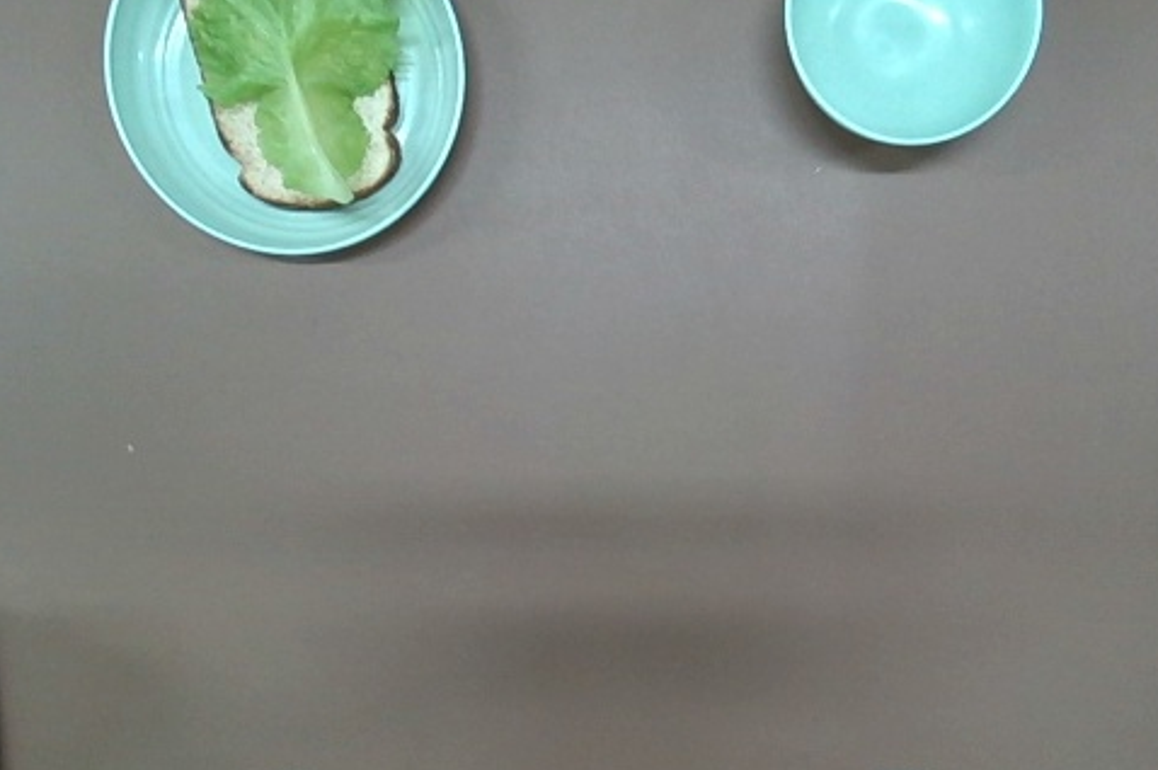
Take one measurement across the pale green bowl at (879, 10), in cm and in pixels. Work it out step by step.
Actual size ≈ 13.3 cm
Edge pixels: (786, 10), (1040, 10)
Apparent size = 1040 − 786 = 254 px
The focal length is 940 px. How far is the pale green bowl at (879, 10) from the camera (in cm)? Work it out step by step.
Distance from the camera = focal length × actual size ÷ apparent size = 940 × 13.3 ÷ 254 = 49.2 cm
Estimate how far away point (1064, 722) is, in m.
0.590
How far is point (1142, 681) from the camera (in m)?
0.586
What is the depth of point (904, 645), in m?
0.583
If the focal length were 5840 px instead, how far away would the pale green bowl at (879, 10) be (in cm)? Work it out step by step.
Distance from the camera = focal length × actual size ÷ apparent size = 5840 × 13.3 ÷ 254 = 305.8 cm
